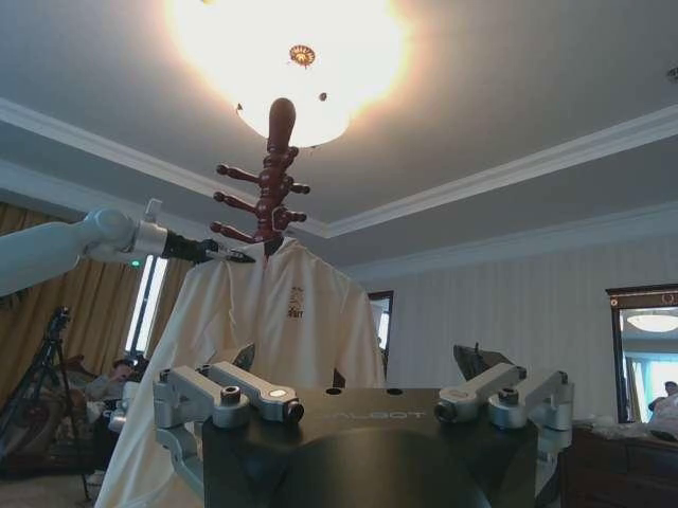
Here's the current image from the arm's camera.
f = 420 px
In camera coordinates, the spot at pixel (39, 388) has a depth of 2903 mm.
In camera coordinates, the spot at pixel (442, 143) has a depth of 2854 mm.
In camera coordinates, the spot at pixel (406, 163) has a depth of 3181 mm.
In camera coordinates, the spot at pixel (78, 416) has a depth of 3260 mm.
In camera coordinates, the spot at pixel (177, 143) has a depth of 3262 mm.
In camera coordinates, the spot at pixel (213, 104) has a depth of 2705 mm.
